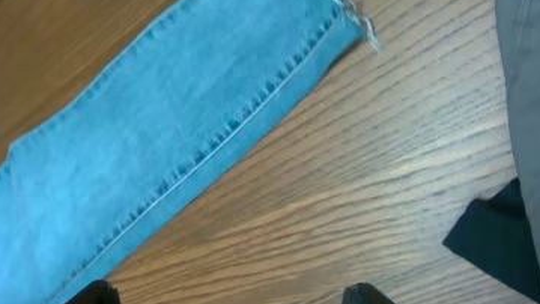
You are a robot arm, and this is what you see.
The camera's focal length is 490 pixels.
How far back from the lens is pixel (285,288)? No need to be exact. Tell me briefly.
Close to 403 millimeters.
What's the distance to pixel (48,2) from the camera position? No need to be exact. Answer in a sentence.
Pixel (48,2) sits about 525 millimeters away.
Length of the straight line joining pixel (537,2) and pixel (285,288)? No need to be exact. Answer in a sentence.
The distance is about 270 millimeters.
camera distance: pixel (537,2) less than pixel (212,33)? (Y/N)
Y
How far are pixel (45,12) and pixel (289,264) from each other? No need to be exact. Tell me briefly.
roughly 388 millimeters
